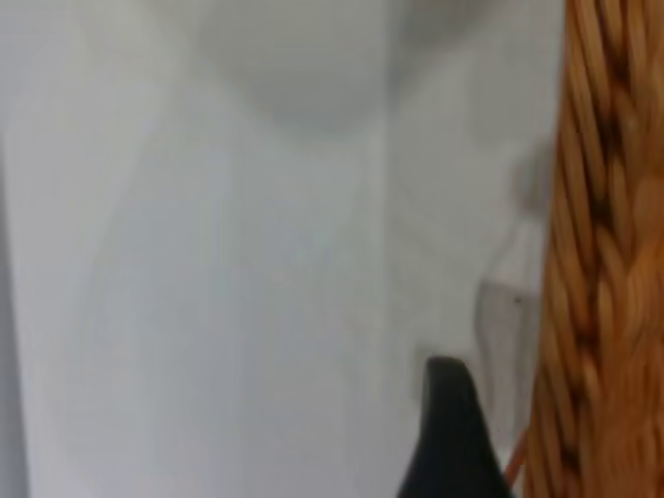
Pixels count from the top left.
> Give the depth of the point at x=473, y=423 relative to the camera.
Its depth is about 10.2 cm.
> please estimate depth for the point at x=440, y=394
11.2 cm, roughly.
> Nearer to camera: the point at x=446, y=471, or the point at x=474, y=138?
It looks like the point at x=446, y=471 is nearer.
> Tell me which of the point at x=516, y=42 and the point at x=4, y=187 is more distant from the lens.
I'd go with the point at x=4, y=187.
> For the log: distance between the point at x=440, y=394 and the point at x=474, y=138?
About 11.4 cm apart.
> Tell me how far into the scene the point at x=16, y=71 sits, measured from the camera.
It's 28.2 cm away.
